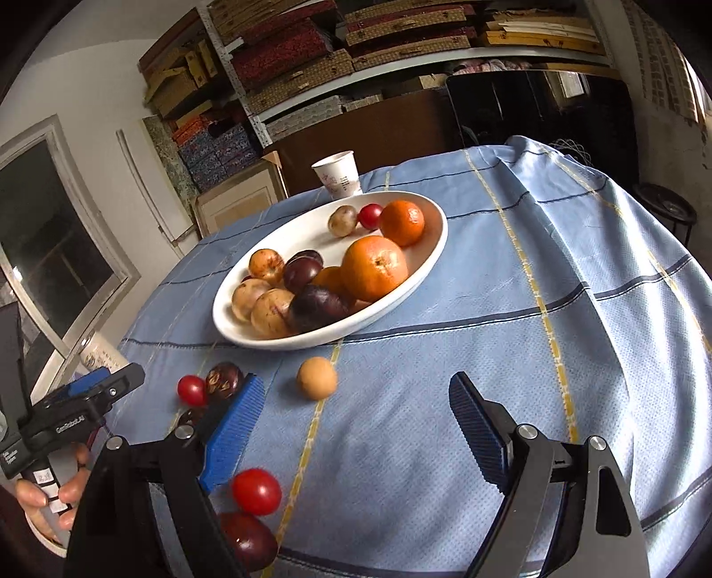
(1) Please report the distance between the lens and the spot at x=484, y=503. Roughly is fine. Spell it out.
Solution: ten centimetres
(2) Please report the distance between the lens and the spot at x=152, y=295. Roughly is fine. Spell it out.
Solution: forty-nine centimetres
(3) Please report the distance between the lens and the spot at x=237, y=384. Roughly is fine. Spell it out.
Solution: twenty centimetres
